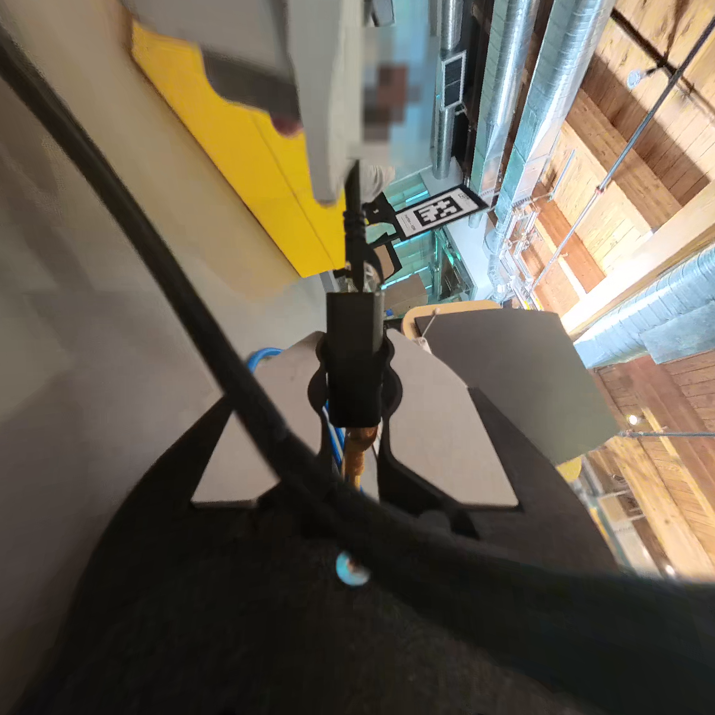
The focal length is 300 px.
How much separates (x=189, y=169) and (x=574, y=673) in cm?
29.7

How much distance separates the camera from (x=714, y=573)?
378.6 centimetres

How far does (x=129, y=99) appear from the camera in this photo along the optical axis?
7.03 inches

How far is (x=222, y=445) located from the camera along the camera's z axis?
0.074m

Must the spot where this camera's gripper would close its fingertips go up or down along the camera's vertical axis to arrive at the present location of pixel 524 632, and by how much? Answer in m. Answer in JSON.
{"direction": "down", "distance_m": 0.049}

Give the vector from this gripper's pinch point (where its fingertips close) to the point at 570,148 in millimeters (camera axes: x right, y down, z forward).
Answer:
(2539, -2484, 3428)

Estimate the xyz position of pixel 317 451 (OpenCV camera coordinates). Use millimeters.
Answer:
(-10, 23, 73)

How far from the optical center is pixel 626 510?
4.468 metres

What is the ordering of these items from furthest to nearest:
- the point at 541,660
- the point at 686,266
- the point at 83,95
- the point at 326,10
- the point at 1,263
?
the point at 686,266
the point at 83,95
the point at 1,263
the point at 326,10
the point at 541,660

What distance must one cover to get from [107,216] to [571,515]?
19.2 cm

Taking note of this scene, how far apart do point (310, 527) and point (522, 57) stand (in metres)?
4.558

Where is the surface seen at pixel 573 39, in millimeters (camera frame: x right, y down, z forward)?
(1708, -2516, 2375)

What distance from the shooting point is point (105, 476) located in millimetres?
93

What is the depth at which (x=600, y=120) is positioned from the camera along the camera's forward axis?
2997 millimetres

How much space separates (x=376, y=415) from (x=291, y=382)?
1.49 inches

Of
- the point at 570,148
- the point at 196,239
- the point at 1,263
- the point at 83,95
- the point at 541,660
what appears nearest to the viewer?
the point at 541,660

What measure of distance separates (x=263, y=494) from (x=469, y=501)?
0.043 m

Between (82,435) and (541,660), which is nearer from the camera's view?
(541,660)

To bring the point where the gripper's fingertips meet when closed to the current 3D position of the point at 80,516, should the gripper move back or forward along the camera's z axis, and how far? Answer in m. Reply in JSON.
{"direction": "back", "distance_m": 0.060}

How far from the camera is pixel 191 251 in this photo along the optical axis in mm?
184

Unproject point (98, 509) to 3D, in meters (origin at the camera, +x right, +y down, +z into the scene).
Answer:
(-0.076, 0.045, 0.088)

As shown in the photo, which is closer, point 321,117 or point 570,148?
point 321,117

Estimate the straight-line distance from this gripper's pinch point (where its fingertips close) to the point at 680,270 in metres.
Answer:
2.855

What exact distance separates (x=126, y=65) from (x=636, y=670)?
0.326 m

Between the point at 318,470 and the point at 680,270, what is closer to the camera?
the point at 318,470

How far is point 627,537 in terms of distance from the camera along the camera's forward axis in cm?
426.2

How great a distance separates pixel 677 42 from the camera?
2.237m
